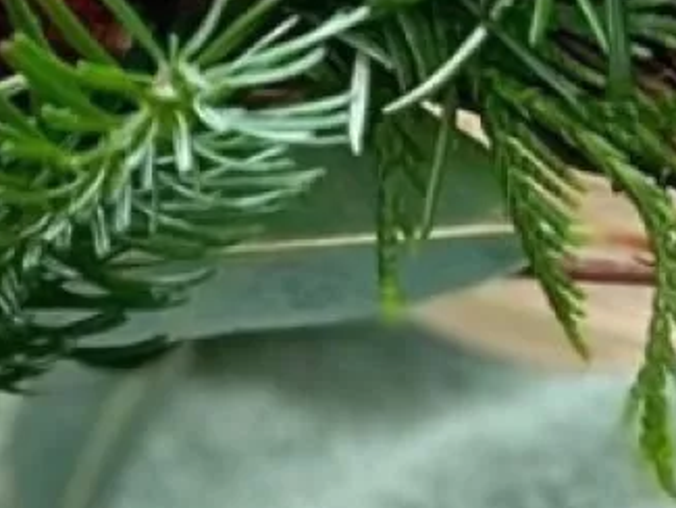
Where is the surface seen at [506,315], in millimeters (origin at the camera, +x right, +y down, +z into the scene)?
(69, 25, 994)

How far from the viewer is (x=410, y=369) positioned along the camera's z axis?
933 millimetres

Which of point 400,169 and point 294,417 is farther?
point 294,417

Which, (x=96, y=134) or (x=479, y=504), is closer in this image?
(x=96, y=134)

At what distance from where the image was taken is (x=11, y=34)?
17.0 inches

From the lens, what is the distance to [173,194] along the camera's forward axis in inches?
17.2

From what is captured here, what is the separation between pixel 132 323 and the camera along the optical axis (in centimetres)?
64

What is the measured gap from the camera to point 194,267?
590mm

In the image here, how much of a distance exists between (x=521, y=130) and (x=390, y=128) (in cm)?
4

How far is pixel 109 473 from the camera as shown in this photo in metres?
0.89

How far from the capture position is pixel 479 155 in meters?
0.48

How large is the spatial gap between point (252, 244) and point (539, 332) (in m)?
0.39

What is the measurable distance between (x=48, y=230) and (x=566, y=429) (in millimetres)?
470

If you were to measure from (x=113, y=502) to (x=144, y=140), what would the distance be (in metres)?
0.52

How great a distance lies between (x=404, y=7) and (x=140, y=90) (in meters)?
0.08

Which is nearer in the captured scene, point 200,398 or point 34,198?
point 34,198

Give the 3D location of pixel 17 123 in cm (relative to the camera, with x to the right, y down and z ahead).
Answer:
(-5, -2, 39)

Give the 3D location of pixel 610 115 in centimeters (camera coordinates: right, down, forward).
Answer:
(5, -3, 44)

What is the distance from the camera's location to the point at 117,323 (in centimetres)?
47

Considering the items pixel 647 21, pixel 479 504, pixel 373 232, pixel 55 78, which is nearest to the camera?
pixel 55 78

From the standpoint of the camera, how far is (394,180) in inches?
19.1

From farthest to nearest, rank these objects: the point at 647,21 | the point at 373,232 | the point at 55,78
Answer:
the point at 373,232 > the point at 647,21 > the point at 55,78

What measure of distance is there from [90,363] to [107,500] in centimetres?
41
